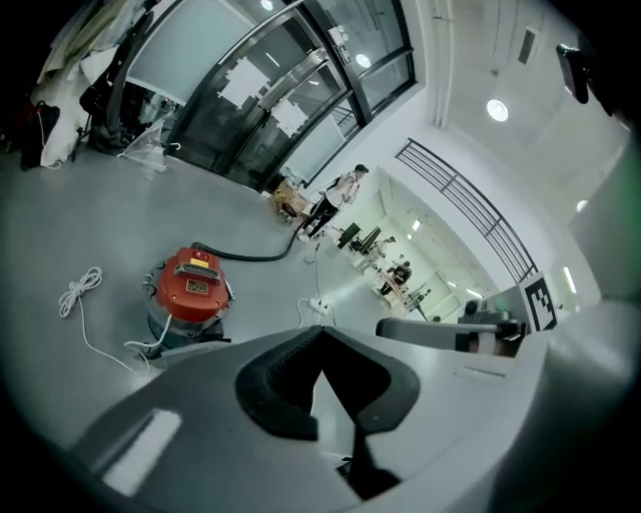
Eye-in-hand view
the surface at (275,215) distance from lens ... 2.52 m
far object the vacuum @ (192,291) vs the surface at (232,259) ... the surface at (232,259)
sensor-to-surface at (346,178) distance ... 2.22 m
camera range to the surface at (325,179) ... 3.23 m
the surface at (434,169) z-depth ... 3.43 m
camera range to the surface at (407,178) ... 3.82 m
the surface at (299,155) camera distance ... 2.71 m
